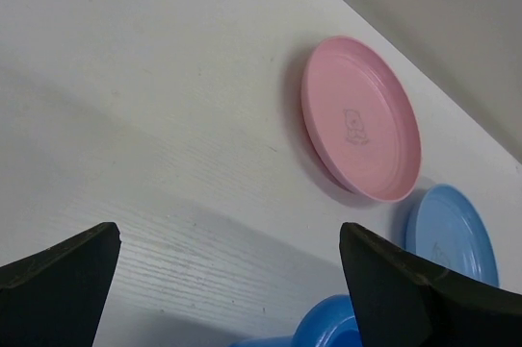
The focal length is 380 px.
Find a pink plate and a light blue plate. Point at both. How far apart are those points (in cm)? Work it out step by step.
Pink plate: pixel (356, 107), depth ≈ 45.0 cm
Light blue plate: pixel (446, 233), depth ≈ 50.4 cm
Difference in the image plane ≈ 20.8 cm
Depth difference = 50.4 - 45.0 = 5.4 cm
Distance = √(difference in the image plane² + depth difference²) = √(20.8² + 5.4²) = 21.5 cm
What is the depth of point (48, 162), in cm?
24.3
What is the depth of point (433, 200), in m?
0.501
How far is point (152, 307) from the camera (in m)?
0.259
